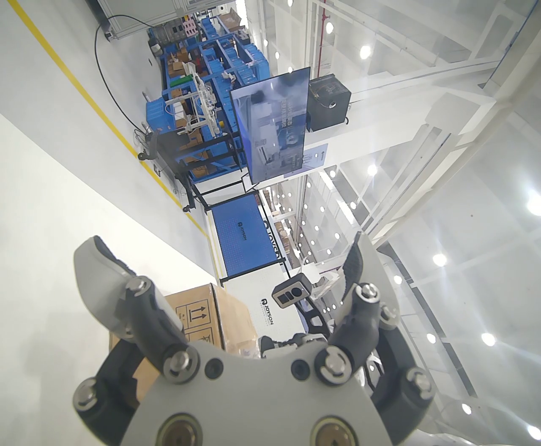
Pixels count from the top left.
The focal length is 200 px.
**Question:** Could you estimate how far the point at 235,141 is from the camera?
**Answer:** 2.527 metres

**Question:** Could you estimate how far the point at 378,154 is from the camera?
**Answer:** 4.581 metres

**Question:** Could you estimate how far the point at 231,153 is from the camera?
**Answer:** 2.575 metres

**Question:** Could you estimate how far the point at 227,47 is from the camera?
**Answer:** 4.012 metres

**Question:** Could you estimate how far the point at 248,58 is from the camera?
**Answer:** 3.738 metres

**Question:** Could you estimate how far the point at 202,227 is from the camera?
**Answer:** 3.505 metres

